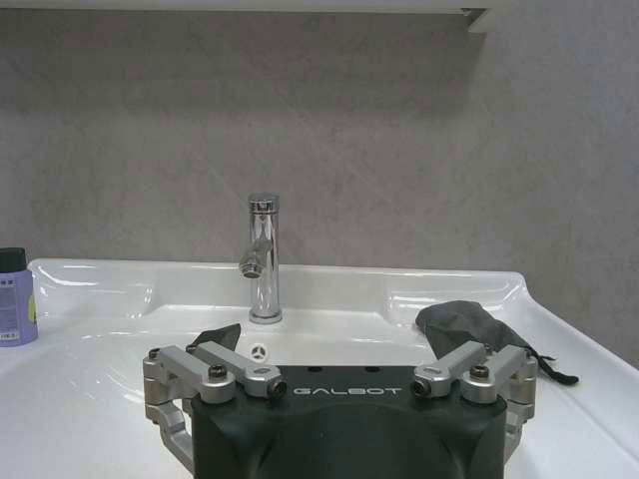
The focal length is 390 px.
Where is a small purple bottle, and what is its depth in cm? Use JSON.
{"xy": [16, 297], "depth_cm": 45.9}
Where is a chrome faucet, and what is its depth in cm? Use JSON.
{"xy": [264, 255], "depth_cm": 47.7}
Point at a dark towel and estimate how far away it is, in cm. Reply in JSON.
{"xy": [466, 323], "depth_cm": 46.3}
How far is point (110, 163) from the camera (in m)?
0.600
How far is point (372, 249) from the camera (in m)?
0.609
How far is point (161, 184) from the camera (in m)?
0.603
